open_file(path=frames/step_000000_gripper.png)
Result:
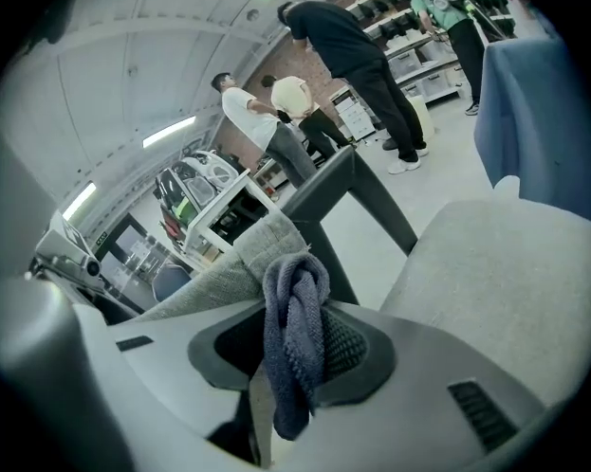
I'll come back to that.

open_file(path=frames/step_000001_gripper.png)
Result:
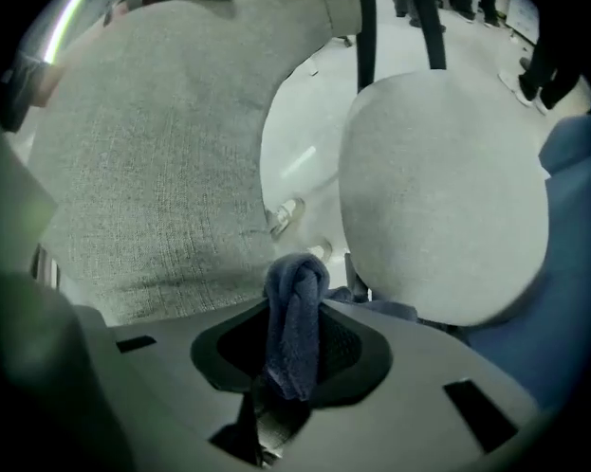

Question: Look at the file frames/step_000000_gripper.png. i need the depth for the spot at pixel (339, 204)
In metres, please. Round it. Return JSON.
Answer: {"answer_m": 1.3}

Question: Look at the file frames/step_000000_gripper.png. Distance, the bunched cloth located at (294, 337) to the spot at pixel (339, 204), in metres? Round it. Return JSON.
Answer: {"answer_m": 1.3}

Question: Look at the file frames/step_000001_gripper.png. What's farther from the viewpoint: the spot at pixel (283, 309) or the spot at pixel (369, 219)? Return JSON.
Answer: {"answer": "spot at pixel (369, 219)"}

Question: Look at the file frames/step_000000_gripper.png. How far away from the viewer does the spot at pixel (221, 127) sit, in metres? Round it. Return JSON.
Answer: {"answer_m": 3.1}

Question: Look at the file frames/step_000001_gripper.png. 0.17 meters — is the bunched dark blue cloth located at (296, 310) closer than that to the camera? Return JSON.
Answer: {"answer": true}

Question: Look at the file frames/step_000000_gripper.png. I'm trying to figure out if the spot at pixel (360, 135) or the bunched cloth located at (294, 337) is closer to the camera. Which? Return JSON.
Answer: {"answer": "bunched cloth located at (294, 337)"}

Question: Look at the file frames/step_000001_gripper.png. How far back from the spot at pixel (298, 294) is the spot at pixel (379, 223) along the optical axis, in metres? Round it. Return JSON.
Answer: {"answer_m": 0.1}

